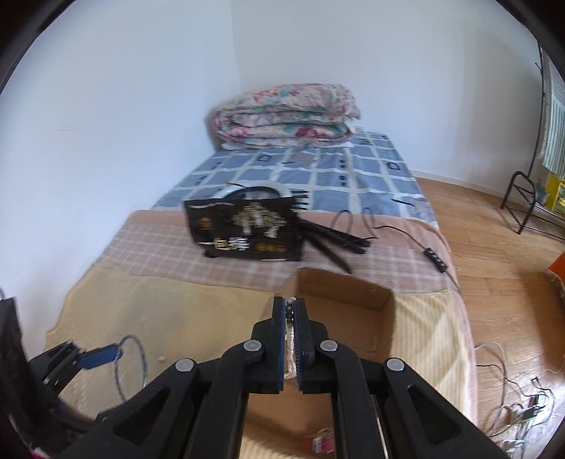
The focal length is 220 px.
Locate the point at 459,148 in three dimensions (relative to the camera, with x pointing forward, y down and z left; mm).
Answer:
(1100, -733, -1306)

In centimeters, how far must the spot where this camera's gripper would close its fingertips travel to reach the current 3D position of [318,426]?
22.2

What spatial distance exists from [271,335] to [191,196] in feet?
2.520

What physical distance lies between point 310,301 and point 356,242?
0.570 ft

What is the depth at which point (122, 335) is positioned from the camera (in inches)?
12.73

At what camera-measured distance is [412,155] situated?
1.293 metres

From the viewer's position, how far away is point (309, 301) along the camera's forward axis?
36.0 centimetres

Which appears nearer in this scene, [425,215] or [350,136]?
[425,215]

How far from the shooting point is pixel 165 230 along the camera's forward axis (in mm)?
566

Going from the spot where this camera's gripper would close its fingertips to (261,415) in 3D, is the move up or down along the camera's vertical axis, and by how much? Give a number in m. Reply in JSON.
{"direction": "down", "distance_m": 0.193}

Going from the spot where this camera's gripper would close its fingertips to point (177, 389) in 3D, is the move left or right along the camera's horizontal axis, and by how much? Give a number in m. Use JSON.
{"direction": "left", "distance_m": 0.035}

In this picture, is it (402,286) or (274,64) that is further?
(274,64)

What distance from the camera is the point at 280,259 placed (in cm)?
43.6

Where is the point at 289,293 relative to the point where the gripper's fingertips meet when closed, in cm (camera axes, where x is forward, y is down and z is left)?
(21.7, 4.1, -0.7)

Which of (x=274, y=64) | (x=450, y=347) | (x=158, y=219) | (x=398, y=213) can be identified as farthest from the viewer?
(x=274, y=64)

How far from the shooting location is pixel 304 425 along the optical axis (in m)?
0.214

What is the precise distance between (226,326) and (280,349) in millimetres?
297

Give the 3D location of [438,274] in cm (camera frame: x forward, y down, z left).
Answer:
(37.2, 6.0, -32.5)

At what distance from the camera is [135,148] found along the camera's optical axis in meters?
0.590

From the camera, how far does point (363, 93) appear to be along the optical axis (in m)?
1.087

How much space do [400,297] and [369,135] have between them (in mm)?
1186

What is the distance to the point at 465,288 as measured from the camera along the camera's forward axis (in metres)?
0.672

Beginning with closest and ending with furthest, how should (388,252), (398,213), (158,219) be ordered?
(388,252) < (398,213) < (158,219)

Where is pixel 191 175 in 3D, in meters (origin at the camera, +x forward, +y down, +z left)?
(0.908, -0.330, 0.436)

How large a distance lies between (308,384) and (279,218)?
33.1cm

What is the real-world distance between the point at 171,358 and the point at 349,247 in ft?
1.337

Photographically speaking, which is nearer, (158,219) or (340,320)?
(340,320)
